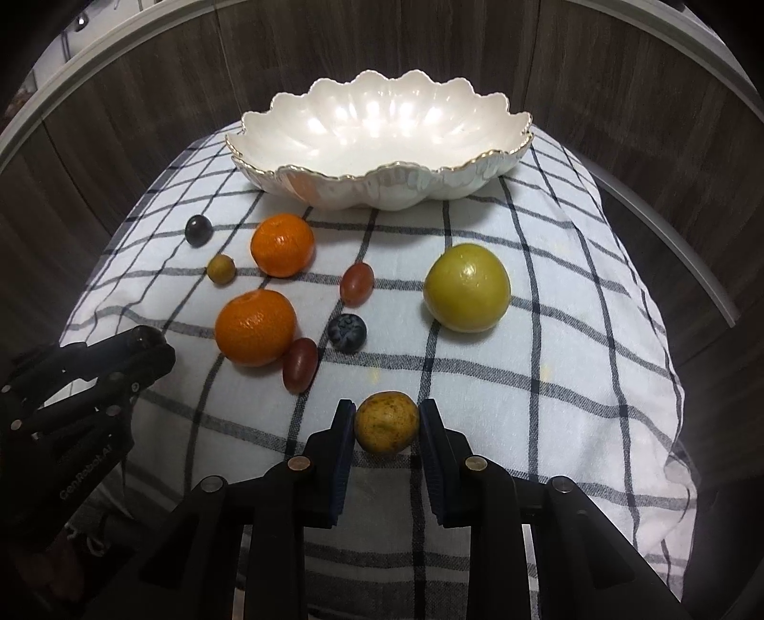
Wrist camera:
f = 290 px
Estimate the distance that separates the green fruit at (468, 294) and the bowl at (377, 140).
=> 24.7 centimeters
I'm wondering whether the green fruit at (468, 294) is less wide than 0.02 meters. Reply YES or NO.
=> NO
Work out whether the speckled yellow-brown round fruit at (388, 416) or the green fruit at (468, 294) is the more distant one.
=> the green fruit
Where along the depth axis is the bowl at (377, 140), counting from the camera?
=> 28.1 centimeters
